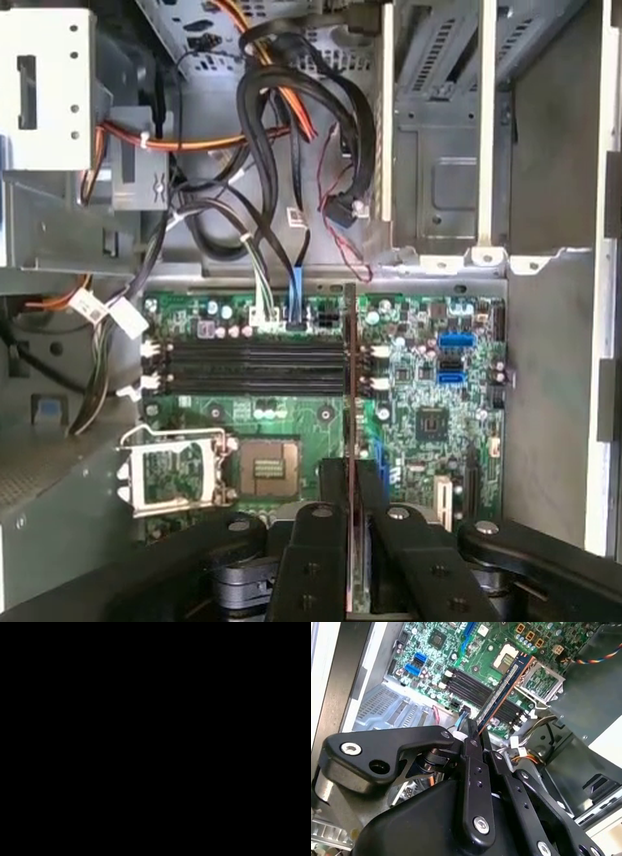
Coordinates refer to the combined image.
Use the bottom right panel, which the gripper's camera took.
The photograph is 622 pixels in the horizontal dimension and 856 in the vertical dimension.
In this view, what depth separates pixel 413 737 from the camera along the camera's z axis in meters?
0.09

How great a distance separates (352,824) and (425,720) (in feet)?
0.81

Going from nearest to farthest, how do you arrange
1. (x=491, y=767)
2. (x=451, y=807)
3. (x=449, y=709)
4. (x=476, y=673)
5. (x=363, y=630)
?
(x=451, y=807), (x=491, y=767), (x=363, y=630), (x=476, y=673), (x=449, y=709)

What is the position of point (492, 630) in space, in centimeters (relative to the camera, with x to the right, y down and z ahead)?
(3.9, -15.9, 28.1)

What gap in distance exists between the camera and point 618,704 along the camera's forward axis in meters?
0.21

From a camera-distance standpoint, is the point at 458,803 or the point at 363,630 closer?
the point at 458,803

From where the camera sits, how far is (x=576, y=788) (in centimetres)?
32.8

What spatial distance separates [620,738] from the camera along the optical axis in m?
0.21

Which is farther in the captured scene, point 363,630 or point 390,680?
point 390,680

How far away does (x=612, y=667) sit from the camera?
23.8 cm

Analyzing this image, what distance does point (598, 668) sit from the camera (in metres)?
0.26

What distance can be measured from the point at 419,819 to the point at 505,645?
11.54 inches

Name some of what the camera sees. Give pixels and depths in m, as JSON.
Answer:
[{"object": "motherboard", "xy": [457, 651], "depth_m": 0.294}, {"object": "ram", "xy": [505, 690], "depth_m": 0.134}]

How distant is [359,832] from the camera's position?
6.1 cm

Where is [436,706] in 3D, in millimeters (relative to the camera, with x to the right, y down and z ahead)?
(-53, -58, 348)

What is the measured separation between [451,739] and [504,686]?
56 mm

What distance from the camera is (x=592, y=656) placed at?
27.7 cm

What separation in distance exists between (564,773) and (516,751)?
0.10m
